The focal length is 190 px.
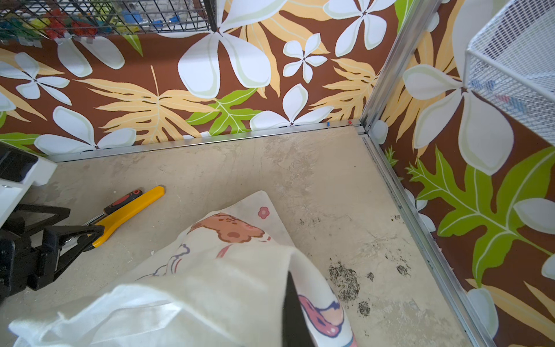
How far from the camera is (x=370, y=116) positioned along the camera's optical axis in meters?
0.543

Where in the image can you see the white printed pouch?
(228, 270)

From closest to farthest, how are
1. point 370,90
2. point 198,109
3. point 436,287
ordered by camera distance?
point 436,287 < point 198,109 < point 370,90

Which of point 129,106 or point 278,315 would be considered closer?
point 278,315

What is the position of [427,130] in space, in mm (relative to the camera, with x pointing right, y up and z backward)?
(312, 82, -403)

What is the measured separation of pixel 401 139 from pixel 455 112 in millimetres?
138

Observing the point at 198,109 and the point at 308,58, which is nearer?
the point at 308,58

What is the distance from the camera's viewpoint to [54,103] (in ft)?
1.278

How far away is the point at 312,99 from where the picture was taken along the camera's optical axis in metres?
0.494

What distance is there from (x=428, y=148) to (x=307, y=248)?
31.7cm

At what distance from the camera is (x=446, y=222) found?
0.387m

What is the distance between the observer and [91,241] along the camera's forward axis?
12.56 inches

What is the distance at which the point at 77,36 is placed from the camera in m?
0.199

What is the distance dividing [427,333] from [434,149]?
0.302 meters

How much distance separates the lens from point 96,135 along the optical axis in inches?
18.27

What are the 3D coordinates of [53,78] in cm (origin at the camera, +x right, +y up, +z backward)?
(-40.9, 16.1, -35.5)

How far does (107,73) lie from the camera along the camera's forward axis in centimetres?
36.4

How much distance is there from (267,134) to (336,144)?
181 millimetres
